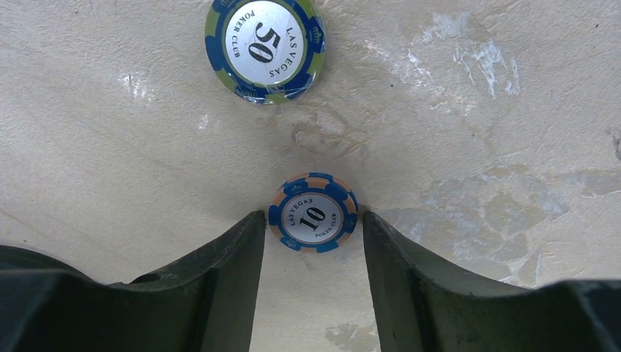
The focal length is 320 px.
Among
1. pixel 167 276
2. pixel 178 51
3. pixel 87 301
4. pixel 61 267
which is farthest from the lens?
pixel 61 267

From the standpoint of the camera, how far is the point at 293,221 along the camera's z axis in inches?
5.72

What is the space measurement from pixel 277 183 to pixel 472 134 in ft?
0.28

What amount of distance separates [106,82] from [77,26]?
0.81 inches

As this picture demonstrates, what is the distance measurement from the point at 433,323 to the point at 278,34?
9.2 centimetres

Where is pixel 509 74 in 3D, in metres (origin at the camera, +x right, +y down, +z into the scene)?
(0.074, -0.040, 0.120)

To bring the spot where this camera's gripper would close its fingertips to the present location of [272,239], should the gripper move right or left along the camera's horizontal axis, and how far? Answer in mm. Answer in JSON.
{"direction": "left", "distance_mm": 20}

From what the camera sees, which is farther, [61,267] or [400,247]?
[61,267]

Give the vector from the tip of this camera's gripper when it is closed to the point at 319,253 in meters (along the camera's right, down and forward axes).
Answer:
(0.003, 0.009, 0.005)

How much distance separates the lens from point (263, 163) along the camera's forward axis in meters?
0.14

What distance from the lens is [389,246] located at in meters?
0.10

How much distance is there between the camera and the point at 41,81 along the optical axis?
0.405 feet

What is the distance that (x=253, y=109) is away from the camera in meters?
0.13

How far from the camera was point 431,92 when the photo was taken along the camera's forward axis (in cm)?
12.4

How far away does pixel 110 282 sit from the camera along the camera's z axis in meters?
0.17

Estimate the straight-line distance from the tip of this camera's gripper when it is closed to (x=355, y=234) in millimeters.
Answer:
22

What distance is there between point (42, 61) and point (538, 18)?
18.4cm

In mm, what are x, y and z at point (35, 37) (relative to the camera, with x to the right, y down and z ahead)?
(-104, -53, 116)

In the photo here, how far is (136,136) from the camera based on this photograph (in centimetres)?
13.3

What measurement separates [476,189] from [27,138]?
19.8cm

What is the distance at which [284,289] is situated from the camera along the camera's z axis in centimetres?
17.3

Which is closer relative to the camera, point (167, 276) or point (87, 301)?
point (87, 301)

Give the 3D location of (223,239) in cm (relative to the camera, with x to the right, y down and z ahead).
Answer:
(-3.0, 1.9, 10.4)

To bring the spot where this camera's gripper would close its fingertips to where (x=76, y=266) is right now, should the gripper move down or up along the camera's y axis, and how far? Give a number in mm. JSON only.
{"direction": "down", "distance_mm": 20}

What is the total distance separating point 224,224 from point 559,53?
15.6 cm

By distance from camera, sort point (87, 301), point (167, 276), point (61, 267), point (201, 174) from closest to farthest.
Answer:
point (87, 301) < point (167, 276) < point (201, 174) < point (61, 267)

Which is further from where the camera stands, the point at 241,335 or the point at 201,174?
the point at 201,174
